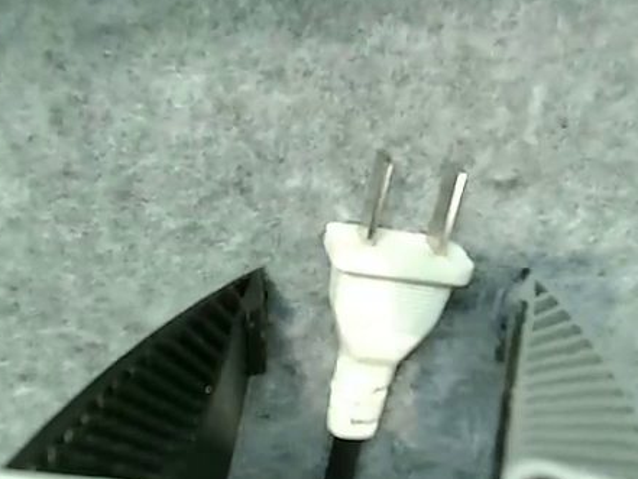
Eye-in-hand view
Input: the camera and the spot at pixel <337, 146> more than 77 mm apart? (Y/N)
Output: Y
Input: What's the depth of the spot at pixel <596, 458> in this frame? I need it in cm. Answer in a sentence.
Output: From the lens, the spot at pixel <596, 458> is about 8.4 cm away.
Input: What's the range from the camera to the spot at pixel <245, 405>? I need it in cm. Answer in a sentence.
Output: The spot at pixel <245, 405> lies at roughly 12.6 cm from the camera.
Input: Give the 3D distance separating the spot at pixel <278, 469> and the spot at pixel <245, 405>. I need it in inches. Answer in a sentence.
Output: A straight line from the spot at pixel <278, 469> to the spot at pixel <245, 405> would be 0.6 in long.
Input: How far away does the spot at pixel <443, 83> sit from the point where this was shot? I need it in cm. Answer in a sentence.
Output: The spot at pixel <443, 83> sits 11.3 cm from the camera.
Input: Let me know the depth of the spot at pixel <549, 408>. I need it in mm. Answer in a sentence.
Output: The spot at pixel <549, 408> is at a depth of 92 mm.
